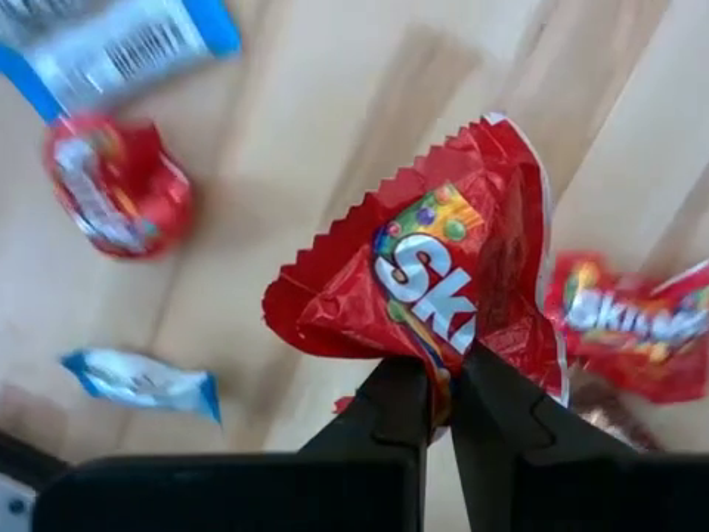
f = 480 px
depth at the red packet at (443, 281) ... 9 centimeters.
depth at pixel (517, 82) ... 18 centimeters.
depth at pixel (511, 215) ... 10 centimeters.
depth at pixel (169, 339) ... 24 centimeters.
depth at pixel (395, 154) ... 20 centimeters.
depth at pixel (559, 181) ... 19 centimeters.
